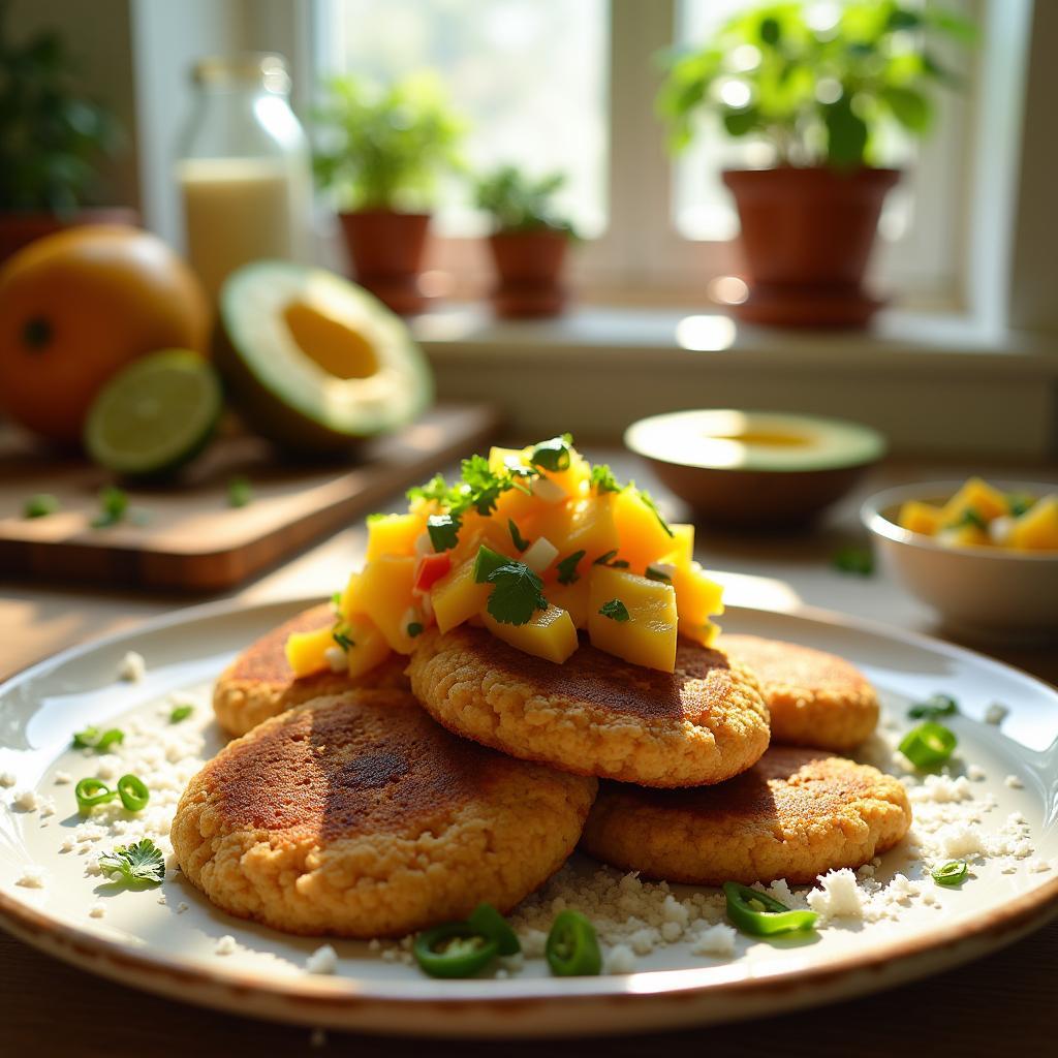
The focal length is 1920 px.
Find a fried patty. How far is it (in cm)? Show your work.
Position in the image: (371, 822)
Edge pixels: (175, 822), (584, 819)
Span in pixels = sqrt((584 - 175)**2 + (822 - 819)**2) = 409 px
Actual span ~ 8.8 cm
Distance = focal length * actual span / span in pixels = 1920 * 8.8 / 409 = 41.3 cm
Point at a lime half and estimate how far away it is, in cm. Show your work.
Position in the image: (155, 413)
Edge pixels: (93, 458), (214, 370)
Span in pixels = sqrt((214 - 93)**2 + (458 - 370)**2) = 150 px
Actual span ~ 5.2 cm
Distance = focal length * actual span / span in pixels = 1920 * 5.2 / 150 = 66.6 cm
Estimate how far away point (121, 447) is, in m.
0.669
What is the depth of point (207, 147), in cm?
77.8
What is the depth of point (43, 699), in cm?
47.2
